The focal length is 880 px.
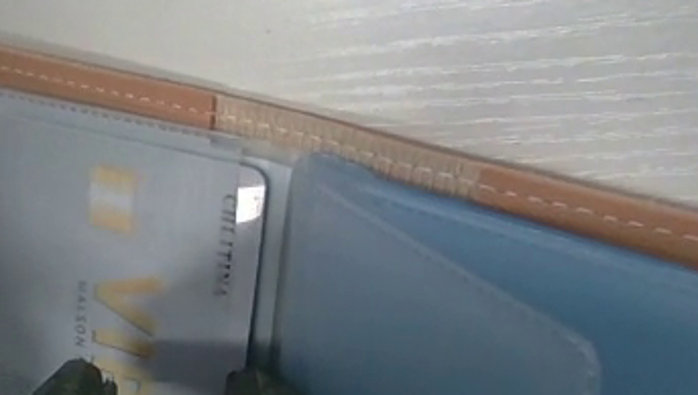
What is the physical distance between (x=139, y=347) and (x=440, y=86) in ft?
0.229

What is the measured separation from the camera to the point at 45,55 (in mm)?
153

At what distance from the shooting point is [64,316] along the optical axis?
16.0 cm

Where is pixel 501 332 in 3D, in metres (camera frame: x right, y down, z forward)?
(0.020, 0.018, 0.123)

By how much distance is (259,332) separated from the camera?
0.464 ft

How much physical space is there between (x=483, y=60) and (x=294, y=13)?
0.094 feet

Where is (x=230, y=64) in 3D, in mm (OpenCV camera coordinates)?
(-19, -21, 138)

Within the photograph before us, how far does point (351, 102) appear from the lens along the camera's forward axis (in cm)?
13.2

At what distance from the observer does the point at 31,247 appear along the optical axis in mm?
161

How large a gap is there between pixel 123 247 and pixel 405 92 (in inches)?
2.24

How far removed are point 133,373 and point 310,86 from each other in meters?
0.062

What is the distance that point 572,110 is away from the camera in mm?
120

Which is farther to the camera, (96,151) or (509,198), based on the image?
(96,151)

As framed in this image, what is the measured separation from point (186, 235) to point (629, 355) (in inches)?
2.71

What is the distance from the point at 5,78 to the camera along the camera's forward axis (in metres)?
0.158

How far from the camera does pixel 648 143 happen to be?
117mm

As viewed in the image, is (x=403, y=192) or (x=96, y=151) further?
(x=96, y=151)

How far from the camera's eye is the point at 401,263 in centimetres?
12.8

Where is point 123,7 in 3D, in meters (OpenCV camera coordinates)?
(-0.037, -0.032, 0.144)

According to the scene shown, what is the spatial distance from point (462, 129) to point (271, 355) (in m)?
0.047
